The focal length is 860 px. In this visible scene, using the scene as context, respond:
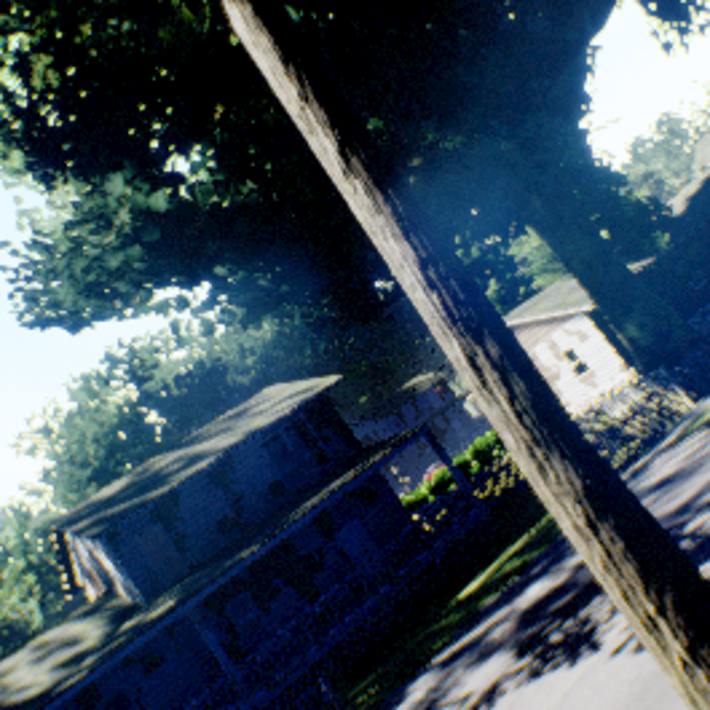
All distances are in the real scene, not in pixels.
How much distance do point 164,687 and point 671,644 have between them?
2517 centimetres

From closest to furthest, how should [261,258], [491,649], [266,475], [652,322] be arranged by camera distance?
[491,649] < [261,258] < [652,322] < [266,475]

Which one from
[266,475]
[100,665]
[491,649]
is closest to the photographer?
[491,649]

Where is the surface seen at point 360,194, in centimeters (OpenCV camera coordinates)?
(5, -161, 833)

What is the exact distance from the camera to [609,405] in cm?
2909

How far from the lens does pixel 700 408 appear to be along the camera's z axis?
82.6 ft

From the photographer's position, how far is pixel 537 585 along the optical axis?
19.7 m

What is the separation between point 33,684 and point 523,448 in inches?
1031

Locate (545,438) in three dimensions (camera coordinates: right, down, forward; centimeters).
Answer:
(171, 71, 782)

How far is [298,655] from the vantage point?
2836cm

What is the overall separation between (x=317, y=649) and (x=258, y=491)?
791 centimetres

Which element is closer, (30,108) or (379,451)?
(30,108)

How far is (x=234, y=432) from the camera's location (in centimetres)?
3431

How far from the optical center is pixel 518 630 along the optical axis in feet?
57.6

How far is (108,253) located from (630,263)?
29.4 m

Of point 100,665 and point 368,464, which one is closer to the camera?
point 100,665

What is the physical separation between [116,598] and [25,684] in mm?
4627

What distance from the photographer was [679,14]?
3386cm

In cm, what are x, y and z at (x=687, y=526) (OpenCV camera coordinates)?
(609, 307, 1613)

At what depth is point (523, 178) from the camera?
23300 mm

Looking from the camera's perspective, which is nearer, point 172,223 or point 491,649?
point 491,649

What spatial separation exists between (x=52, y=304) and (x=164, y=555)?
32.5 ft

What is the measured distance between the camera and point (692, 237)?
4536 centimetres
